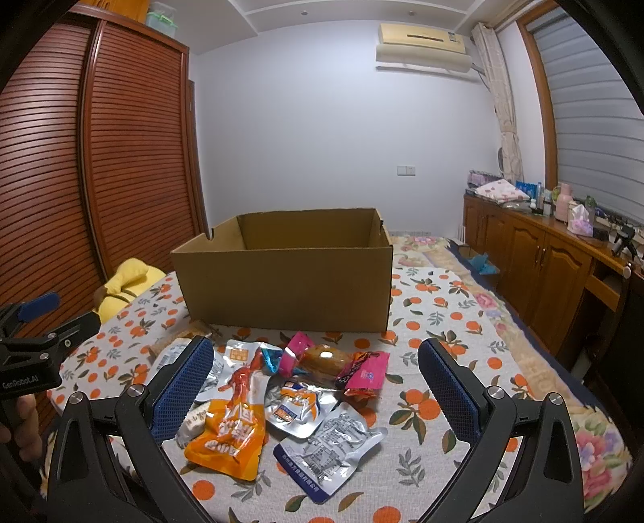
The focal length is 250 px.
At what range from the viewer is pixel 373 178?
2.056m

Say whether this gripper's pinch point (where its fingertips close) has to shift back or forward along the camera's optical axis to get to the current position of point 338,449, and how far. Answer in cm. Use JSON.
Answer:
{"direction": "forward", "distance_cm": 3.0}

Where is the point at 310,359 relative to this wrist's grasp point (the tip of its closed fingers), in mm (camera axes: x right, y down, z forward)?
(-6, 59, 115)

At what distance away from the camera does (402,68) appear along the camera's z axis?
1.590 meters

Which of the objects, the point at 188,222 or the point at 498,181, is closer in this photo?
the point at 188,222

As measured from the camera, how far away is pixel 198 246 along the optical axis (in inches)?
15.27

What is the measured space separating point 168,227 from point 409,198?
1.923 meters

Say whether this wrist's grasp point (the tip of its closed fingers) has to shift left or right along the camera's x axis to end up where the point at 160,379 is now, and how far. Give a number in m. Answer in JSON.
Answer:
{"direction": "left", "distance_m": 0.055}

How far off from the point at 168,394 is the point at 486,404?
0.102m

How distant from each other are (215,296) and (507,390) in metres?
0.397

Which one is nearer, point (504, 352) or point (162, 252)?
point (504, 352)

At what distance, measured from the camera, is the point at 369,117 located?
72.24 inches

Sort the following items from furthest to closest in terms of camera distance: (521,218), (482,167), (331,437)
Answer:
(482,167) → (521,218) → (331,437)

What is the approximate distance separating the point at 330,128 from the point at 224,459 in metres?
2.236

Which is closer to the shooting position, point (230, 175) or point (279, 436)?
point (279, 436)

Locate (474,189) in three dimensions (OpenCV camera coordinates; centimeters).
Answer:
(138.1, -67.2, 176.8)

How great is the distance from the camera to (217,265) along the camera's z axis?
30.9 centimetres

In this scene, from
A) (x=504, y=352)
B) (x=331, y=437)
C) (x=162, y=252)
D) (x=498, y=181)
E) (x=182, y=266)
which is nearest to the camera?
(x=331, y=437)

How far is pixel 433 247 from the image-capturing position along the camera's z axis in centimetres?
135.1

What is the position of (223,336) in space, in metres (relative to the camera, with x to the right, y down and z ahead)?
(-0.134, 0.101, 0.335)

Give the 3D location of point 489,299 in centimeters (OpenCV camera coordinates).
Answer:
(69.9, 13.2, 81.8)

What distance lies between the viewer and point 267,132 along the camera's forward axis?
6.511 ft

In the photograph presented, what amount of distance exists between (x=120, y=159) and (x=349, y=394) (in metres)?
1.133

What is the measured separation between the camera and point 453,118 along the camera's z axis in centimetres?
170.4

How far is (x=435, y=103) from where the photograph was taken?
5.505 feet

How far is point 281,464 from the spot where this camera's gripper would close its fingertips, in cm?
13.7

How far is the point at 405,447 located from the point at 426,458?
0.075 ft
